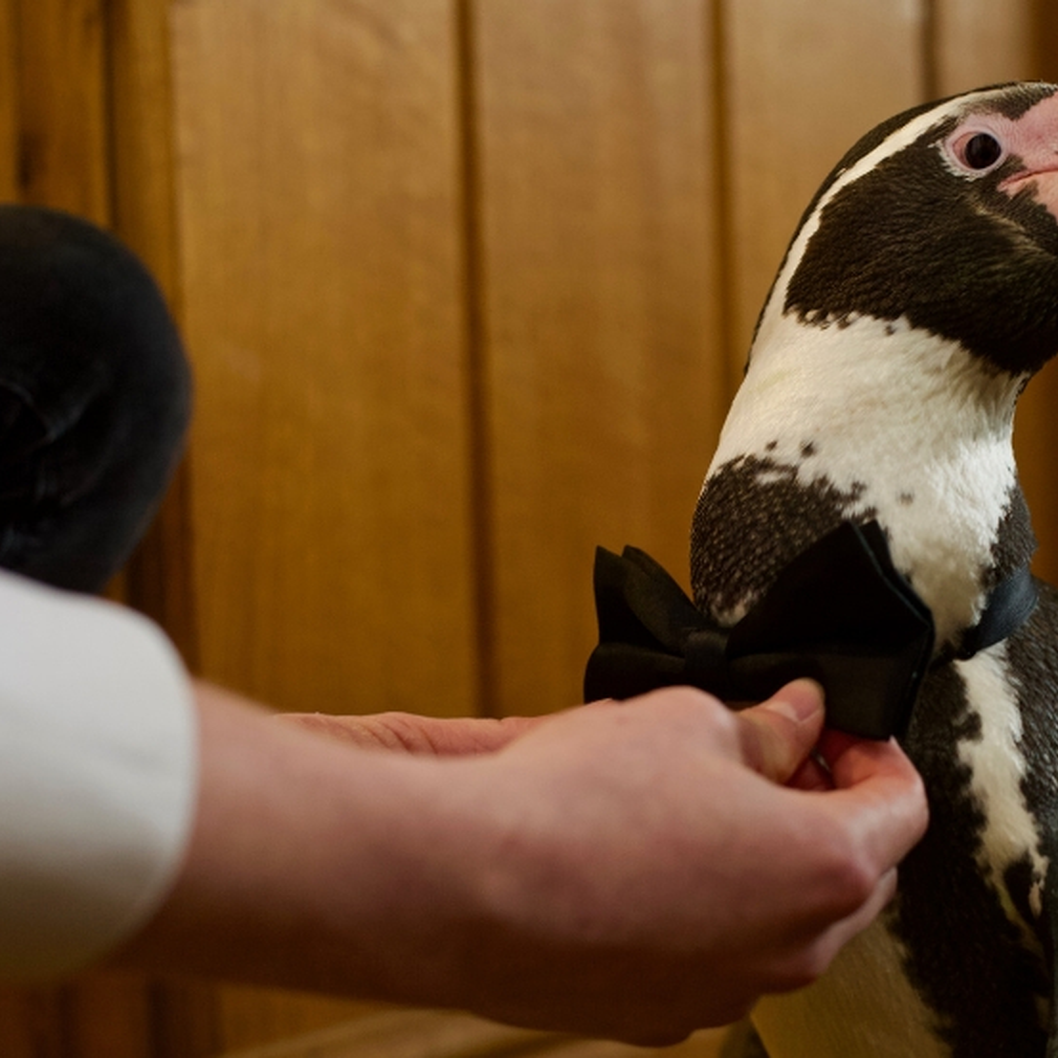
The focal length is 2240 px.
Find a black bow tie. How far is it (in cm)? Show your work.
Pixel: (789, 634)
Endpoints: (601, 634), (1026, 618)
Apparent span = sqrt((1026 - 601)^2 + (634 - 618)^2) = 425 px
Real span: about 11.5 cm
Depth = focal length * real span / apparent span = 2240 * 11.5 / 425 = 60.6 cm
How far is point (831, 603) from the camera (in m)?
0.597
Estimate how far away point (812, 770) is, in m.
0.605
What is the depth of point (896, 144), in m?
0.661
